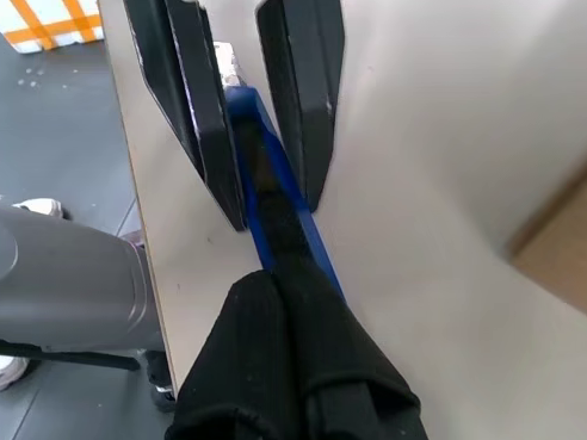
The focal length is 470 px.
Estimate the camera's range to pixel <560, 26>.

14.8 cm

Is pixel <282, 166> in excess of 27 cm from the lens?

No

What's the distance from my viewpoint to pixel <481, 45>?

14.7 cm

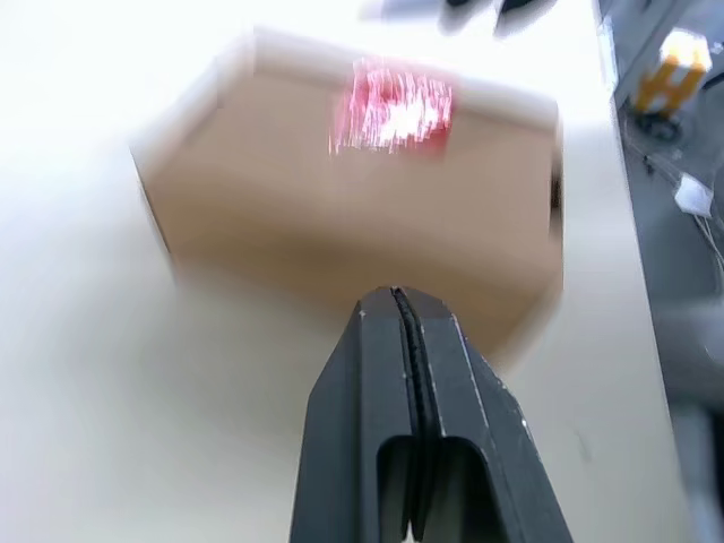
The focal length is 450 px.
Estimate the camera's range to pixel <218, 111>.

16.7 cm

Is pixel <174, 281> in excess of 10 cm from the lens?

Yes

What's the distance from my viewpoint to pixel <337, 161>?

14.9 cm

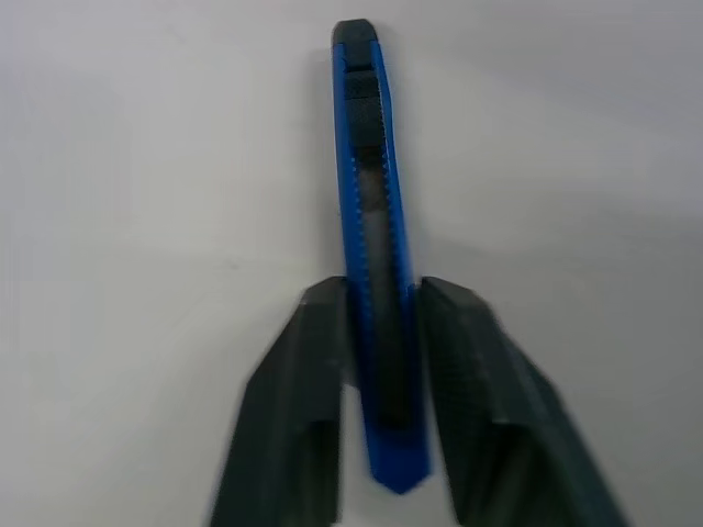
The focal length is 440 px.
Estimate the camera's range to pixel <388, 27>.

12.4 cm

Is pixel <335, 153> in excess of 20 cm from the lens?

No

What's the distance from my viewpoint to pixel <267, 89>?

12.4 cm

